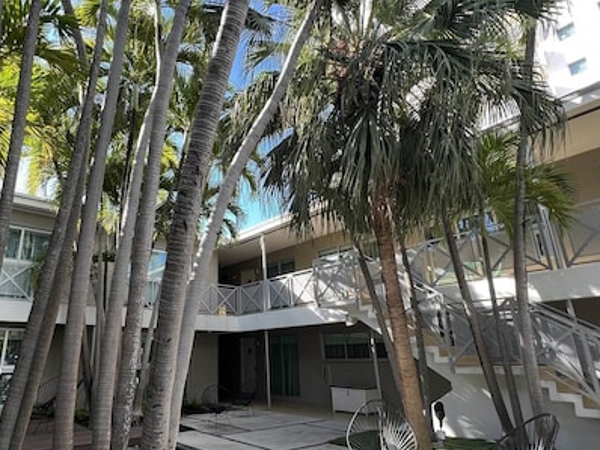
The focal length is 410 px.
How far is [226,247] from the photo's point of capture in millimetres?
15726

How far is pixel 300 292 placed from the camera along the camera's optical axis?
12155mm

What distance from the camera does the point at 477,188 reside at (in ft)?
21.1

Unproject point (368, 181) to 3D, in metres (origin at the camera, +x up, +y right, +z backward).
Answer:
(0.62, 0.92, -6.24)

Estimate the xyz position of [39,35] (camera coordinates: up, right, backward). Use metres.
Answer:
(1.80, -2.47, -3.62)

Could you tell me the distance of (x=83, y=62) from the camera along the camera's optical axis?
417 cm

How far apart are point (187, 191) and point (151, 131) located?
2.68ft

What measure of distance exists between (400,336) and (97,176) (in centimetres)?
540

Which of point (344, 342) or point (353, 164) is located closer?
point (353, 164)

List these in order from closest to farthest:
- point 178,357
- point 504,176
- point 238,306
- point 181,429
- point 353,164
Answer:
point 178,357 → point 353,164 → point 504,176 → point 181,429 → point 238,306

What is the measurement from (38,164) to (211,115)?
8.59 metres

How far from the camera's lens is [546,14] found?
21.3 ft

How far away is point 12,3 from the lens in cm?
333

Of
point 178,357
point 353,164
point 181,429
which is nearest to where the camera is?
point 178,357

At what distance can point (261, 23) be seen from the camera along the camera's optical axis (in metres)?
6.84

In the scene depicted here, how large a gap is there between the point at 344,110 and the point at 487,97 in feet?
6.78

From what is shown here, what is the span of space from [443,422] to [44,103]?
9360mm

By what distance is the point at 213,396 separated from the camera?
1497 cm

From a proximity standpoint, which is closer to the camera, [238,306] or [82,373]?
[82,373]

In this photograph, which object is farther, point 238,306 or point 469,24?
point 238,306

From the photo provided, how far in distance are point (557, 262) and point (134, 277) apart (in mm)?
7850

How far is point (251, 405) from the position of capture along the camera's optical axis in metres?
14.4

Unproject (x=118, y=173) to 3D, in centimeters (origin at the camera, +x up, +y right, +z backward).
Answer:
(121, -433, -927)
